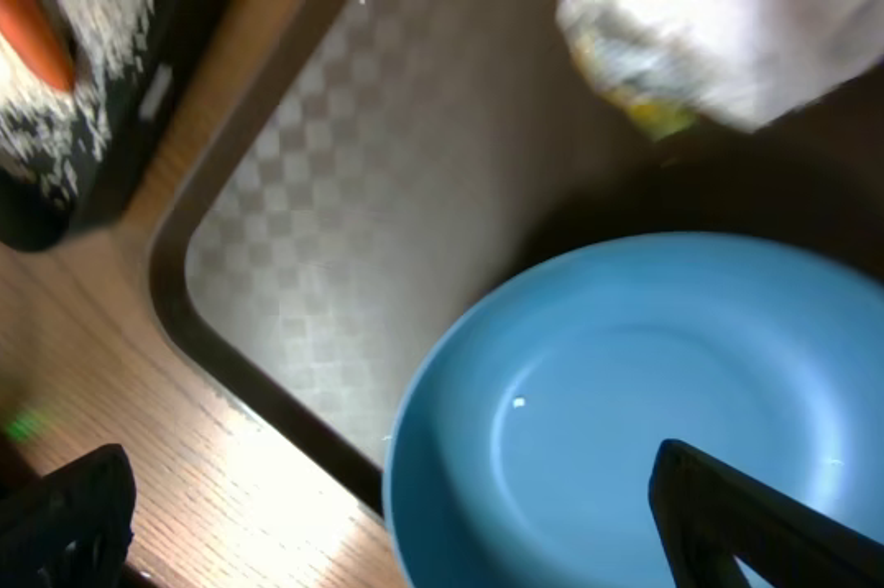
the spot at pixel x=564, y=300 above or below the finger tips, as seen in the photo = Above.
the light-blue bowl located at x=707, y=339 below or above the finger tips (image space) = Above.
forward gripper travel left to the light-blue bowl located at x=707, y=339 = 12.2 cm.
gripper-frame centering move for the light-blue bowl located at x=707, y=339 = Right: 13.6 cm, down: 3.8 cm.
